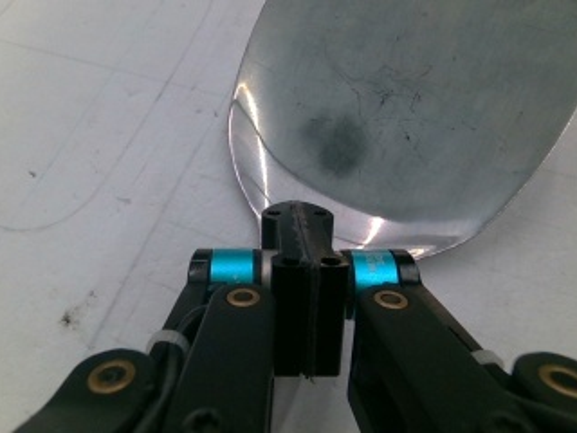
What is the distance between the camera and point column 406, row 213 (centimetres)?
11.1 centimetres
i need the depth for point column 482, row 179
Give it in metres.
0.116 metres
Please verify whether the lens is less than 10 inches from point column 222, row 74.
Yep
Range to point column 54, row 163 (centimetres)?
13.8 centimetres
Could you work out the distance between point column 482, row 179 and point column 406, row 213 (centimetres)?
2.5 centimetres
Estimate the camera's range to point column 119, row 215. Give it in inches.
5.0 inches
